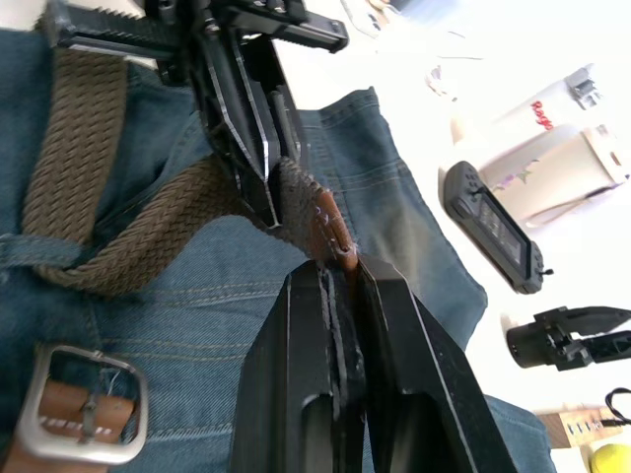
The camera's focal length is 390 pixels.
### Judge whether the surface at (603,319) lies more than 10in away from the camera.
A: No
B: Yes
B: Yes

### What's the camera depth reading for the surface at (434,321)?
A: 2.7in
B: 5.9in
A: 2.7in

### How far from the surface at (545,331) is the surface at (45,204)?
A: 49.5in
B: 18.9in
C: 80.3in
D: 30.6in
B: 18.9in

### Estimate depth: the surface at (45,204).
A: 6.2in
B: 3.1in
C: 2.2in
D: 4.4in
A: 6.2in

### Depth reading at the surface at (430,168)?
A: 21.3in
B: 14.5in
A: 21.3in

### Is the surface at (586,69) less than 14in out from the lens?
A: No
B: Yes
A: No

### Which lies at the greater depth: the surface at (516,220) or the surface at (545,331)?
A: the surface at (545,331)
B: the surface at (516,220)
B: the surface at (516,220)

